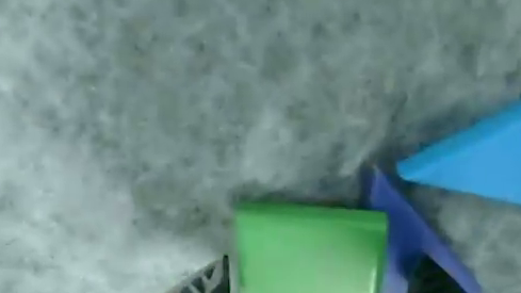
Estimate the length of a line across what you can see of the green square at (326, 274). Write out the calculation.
Real size ≈ 3.5 cm
Endpoints: (236, 267), (381, 279)
Apparent size = √((381 - 236)² + (279 - 267)²) = 145 px
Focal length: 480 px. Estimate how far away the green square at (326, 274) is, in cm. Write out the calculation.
Distance = focal length · real size / apparent size = 480 · 3.5 / 145 = 11.6 cm
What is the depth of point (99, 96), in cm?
10.3
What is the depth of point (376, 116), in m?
0.108
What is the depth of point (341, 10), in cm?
9.7
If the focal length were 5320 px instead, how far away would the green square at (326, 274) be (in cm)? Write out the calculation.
Distance = focal length · real size / apparent size = 5320 · 3.5 / 145 = 128.4 cm
